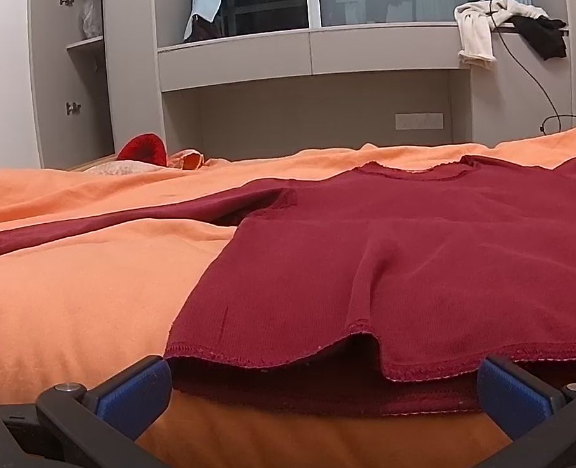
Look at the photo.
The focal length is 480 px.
Query: Is point (x=91, y=86) nearer to the point the photo was taken from than point (x=217, y=209)?
Result: no
Query: What distance separates point (x=521, y=48) from the camera?
Result: 5.6 feet
Query: depth check: point (x=378, y=77) vs point (x=31, y=21), which is farther
Result: point (x=378, y=77)
